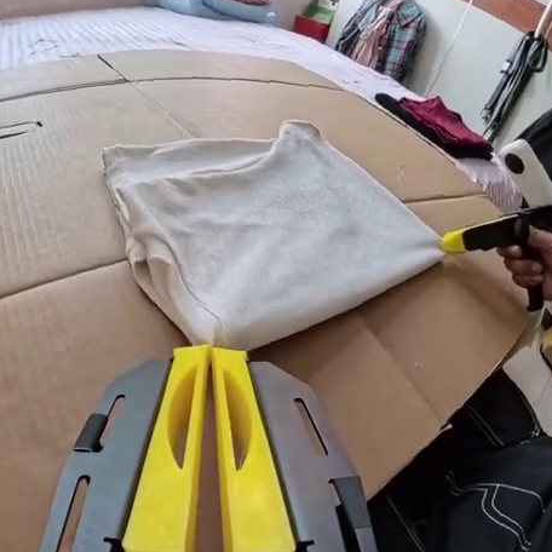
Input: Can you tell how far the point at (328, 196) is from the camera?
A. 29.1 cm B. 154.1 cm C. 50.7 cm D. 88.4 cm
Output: C. 50.7 cm
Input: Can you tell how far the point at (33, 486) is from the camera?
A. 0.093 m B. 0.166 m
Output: B. 0.166 m
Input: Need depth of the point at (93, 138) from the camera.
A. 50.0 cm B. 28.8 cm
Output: A. 50.0 cm
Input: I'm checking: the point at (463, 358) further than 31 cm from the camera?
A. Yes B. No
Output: A. Yes
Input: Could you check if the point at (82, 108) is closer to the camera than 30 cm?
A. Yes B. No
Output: B. No
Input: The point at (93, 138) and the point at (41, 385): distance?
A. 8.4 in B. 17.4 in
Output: B. 17.4 in
